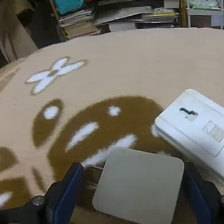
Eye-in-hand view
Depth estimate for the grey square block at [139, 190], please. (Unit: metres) 0.093 m
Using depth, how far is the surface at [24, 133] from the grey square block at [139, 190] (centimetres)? 14.7 cm
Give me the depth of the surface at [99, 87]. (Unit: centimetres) 19.9 cm
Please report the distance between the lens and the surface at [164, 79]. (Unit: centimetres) 18.4 cm
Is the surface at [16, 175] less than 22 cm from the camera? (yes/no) yes
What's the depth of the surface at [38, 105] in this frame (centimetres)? 21.1 cm
